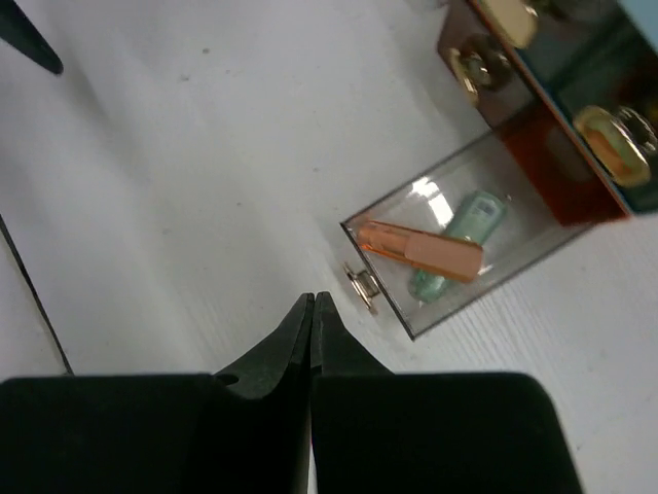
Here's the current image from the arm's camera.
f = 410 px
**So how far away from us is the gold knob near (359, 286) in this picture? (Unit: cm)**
Approx. 29.6cm

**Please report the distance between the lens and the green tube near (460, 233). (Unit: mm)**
Approx. 290mm

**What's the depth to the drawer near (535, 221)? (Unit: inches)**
Approx. 11.4in

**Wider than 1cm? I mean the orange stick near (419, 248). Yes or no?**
Yes

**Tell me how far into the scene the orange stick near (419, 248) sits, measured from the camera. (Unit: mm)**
Approx. 267mm

